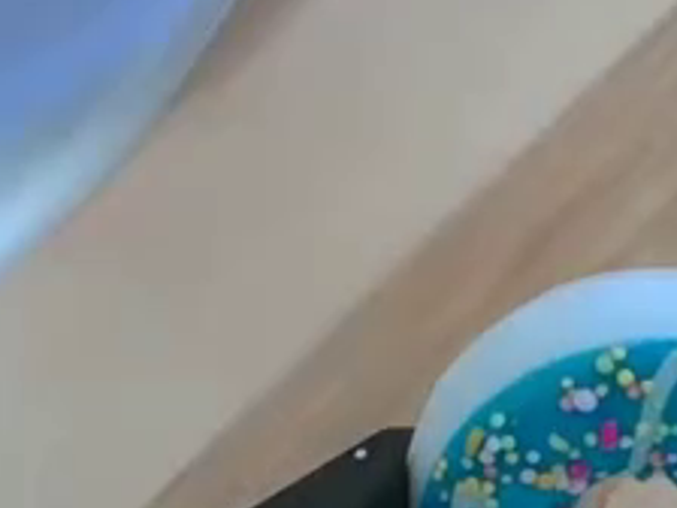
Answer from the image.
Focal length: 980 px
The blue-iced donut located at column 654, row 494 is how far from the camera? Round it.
around 9 centimetres
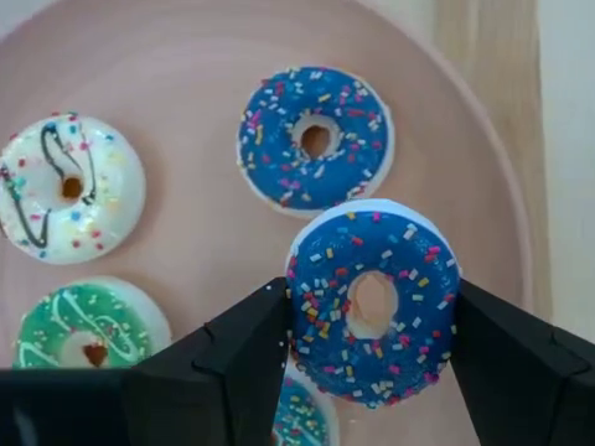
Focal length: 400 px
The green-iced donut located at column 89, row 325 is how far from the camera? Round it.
around 13 centimetres
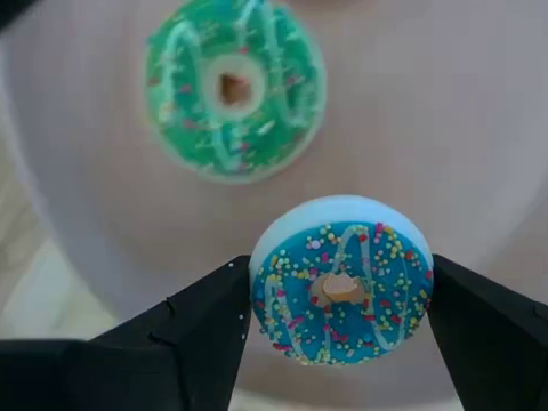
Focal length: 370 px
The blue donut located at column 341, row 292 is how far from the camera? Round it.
around 9 centimetres
